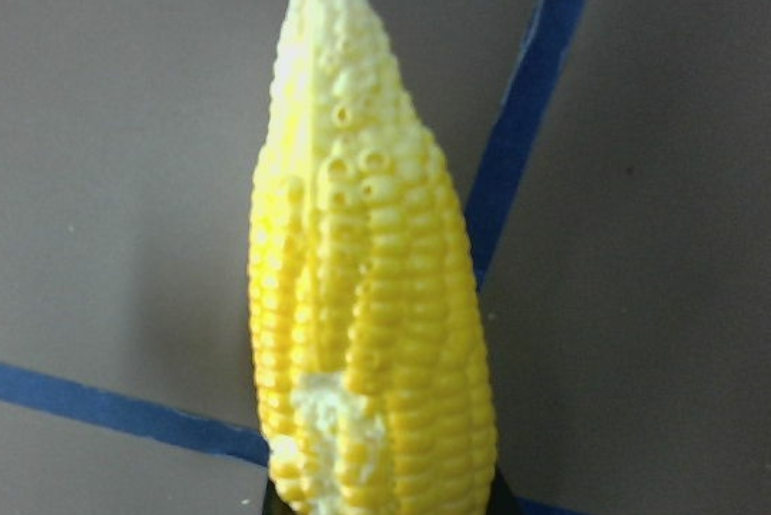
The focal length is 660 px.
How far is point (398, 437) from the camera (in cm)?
11.5
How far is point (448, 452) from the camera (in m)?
0.118
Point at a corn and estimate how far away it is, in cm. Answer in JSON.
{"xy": [372, 370], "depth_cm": 11.3}
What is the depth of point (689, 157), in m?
0.152
